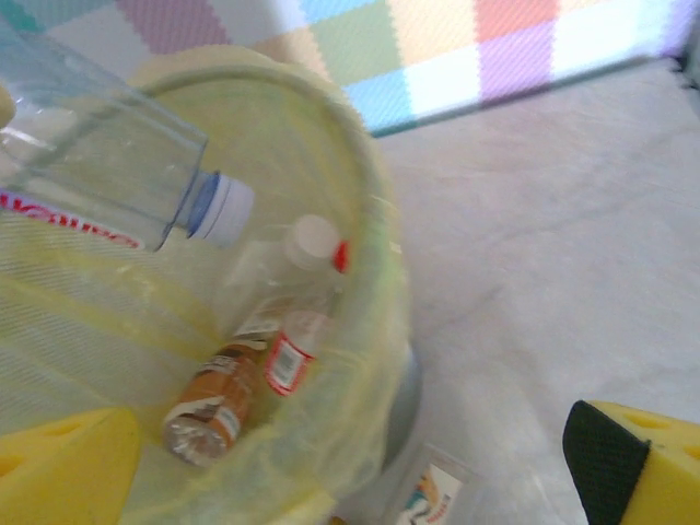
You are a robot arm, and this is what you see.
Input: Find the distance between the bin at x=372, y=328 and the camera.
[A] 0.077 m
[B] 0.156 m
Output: B
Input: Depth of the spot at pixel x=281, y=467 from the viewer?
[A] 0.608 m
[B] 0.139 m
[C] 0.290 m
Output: B
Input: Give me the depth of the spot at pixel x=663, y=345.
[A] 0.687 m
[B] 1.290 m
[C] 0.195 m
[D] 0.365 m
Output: D
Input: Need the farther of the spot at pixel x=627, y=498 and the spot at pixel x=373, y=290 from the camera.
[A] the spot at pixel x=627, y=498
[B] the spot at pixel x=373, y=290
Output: B
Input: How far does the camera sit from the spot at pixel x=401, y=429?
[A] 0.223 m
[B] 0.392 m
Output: B
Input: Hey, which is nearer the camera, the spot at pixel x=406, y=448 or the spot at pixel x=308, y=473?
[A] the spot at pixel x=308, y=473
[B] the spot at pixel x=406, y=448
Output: A
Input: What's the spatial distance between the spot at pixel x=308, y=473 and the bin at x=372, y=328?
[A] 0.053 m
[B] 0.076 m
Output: A
